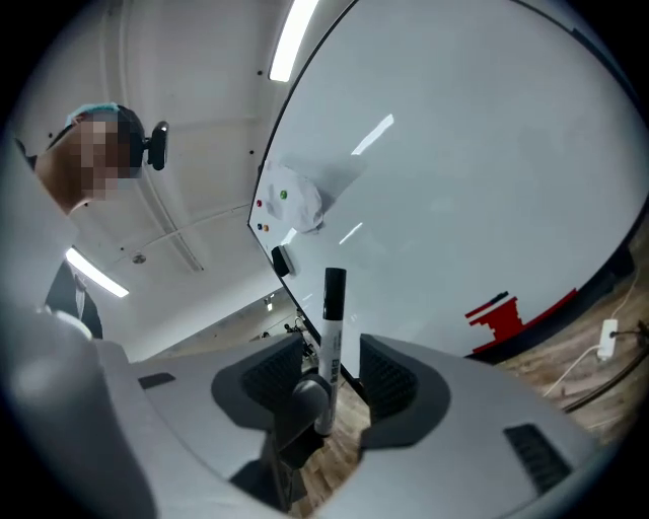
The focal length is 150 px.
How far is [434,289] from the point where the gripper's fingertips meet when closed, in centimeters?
28.1

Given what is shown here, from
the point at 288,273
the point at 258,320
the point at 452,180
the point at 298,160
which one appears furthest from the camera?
the point at 258,320

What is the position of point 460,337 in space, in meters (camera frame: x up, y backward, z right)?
(-0.167, -0.246, 0.289)

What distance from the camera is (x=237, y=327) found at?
12.330ft

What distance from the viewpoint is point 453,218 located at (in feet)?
0.72

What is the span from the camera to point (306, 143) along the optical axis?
38.2 centimetres

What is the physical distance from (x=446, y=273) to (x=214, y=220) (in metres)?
2.70

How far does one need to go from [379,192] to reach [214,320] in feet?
11.18

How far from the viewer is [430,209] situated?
9.60 inches

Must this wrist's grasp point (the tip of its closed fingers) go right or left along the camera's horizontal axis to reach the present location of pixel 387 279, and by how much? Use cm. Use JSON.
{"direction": "right", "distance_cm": 14.9}

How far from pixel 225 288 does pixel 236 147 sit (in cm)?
250.0

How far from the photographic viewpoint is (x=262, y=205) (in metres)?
0.62

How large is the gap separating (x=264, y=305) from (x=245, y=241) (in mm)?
2031

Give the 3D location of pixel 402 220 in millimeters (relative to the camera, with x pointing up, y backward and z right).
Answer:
(79, -285, 152)

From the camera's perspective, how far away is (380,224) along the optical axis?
12.47 inches

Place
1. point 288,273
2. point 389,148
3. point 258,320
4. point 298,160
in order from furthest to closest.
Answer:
point 258,320 → point 288,273 → point 298,160 → point 389,148

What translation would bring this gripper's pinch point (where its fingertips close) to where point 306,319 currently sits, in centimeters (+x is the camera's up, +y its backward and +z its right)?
(-19.9, -50.8, -7.5)

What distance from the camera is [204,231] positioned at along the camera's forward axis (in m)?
2.02

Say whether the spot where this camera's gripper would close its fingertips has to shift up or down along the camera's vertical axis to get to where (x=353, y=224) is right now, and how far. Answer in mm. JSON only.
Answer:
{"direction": "up", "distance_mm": 138}

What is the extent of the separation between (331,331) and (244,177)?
247.9 cm

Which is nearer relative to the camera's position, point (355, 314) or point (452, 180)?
point (452, 180)

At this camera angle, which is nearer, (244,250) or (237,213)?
(237,213)

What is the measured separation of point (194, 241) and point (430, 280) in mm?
2964

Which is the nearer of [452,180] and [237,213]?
[452,180]

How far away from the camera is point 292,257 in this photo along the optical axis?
563mm

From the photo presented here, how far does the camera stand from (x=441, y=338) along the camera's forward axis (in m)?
0.28

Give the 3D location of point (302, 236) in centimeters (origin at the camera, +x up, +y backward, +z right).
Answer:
(7.6, -49.3, -7.8)
